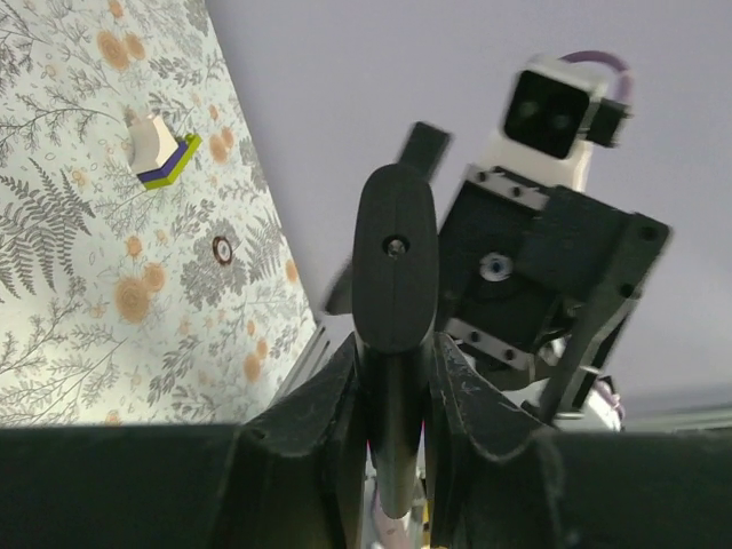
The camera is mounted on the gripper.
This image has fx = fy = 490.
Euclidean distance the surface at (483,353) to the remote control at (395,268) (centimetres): 18.4
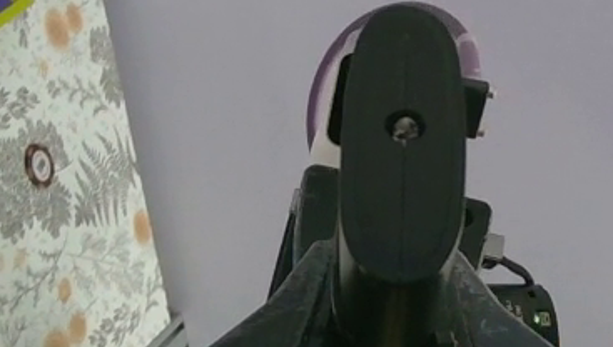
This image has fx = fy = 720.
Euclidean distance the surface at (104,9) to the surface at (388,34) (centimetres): 79.7
